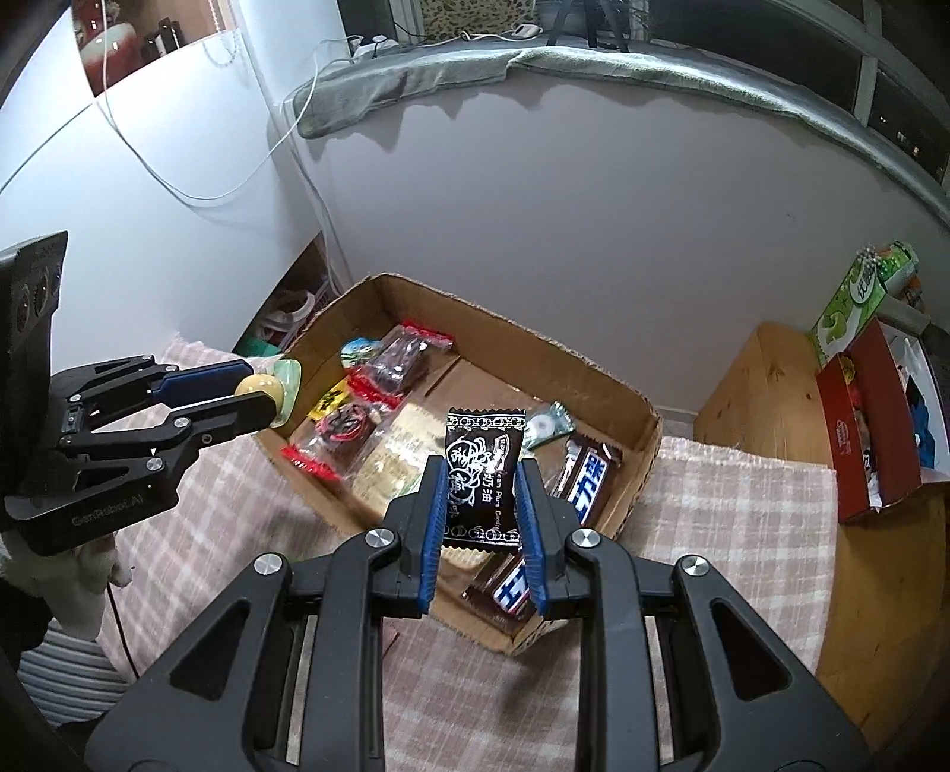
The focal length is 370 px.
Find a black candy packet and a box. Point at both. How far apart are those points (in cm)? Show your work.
Black candy packet: pixel (483, 440), depth ≈ 12.1 cm
Box: pixel (499, 363), depth ≈ 27.9 cm
Difference across the image ≈ 3.5 cm
Depth difference = 27.9 - 12.1 = 15.8 cm
Straight-line distance = √(difference across the image² + depth difference²) = √(3.5² + 15.8²) = 16.2 cm
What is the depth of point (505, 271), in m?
0.700
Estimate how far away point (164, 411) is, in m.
0.327
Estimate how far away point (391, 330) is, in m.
0.334
